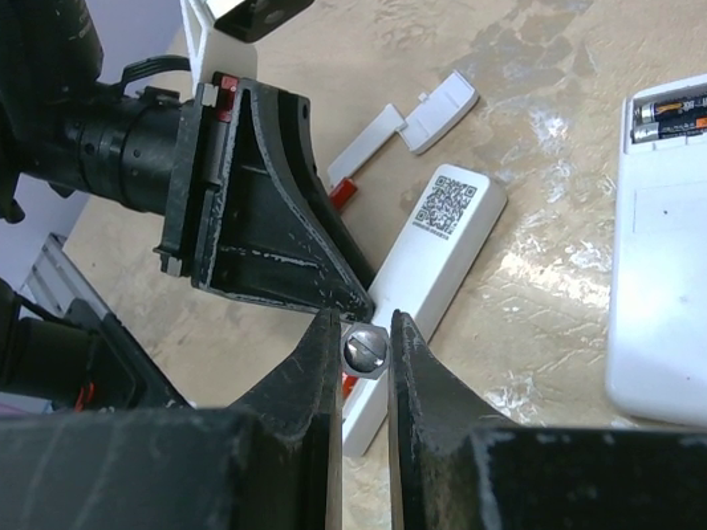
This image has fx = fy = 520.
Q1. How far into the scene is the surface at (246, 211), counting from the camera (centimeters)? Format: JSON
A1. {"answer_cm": 24.7}

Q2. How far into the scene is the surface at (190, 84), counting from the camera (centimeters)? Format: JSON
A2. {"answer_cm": 57.9}

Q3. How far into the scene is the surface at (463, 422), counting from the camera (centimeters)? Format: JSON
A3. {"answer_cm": 7.8}

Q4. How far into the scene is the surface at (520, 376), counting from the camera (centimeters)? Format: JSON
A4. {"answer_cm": 21.8}

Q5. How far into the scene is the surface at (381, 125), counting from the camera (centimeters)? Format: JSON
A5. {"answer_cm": 32.8}

